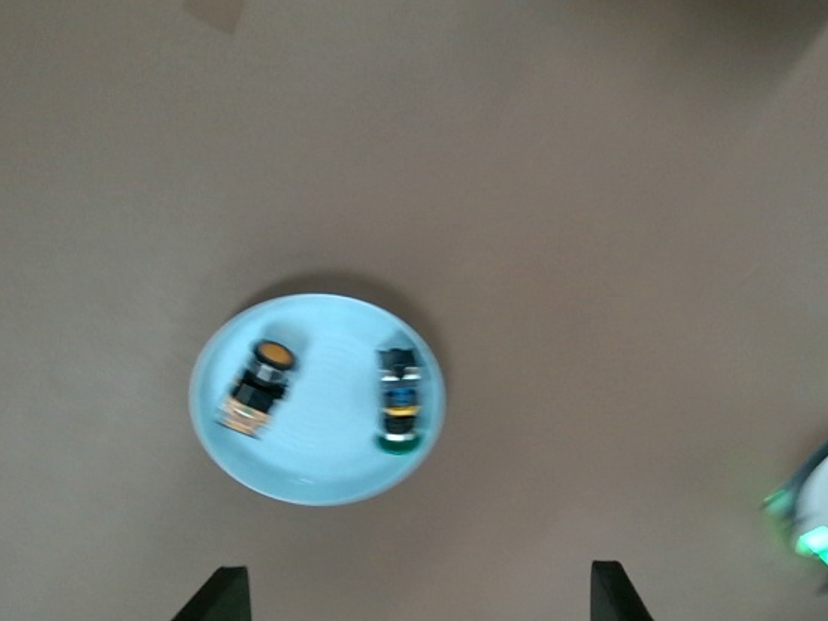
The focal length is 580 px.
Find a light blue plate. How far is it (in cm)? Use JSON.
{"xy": [315, 456], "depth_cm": 47.9}
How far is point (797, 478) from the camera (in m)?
0.591
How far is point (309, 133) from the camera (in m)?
0.375
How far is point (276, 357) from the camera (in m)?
0.409
